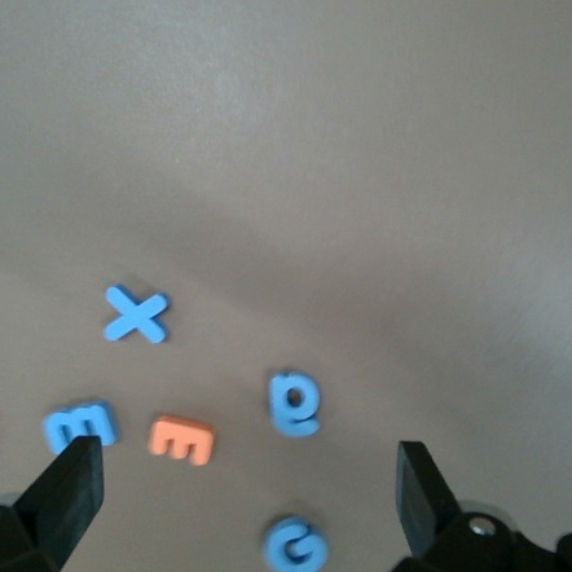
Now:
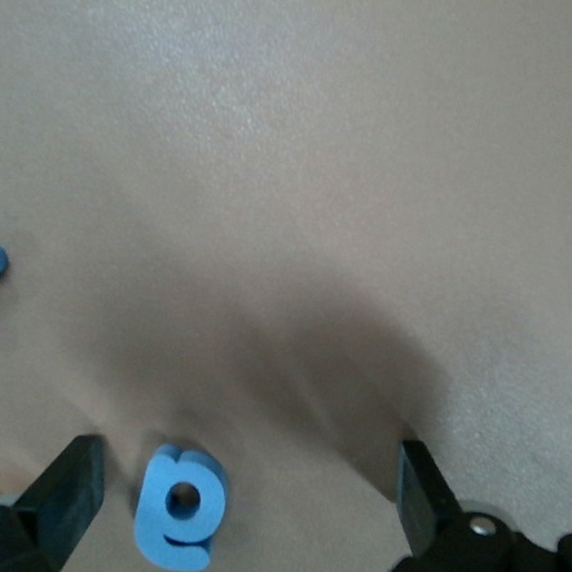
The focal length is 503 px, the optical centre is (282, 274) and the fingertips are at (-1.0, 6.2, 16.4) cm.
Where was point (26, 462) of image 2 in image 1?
[207, 403]
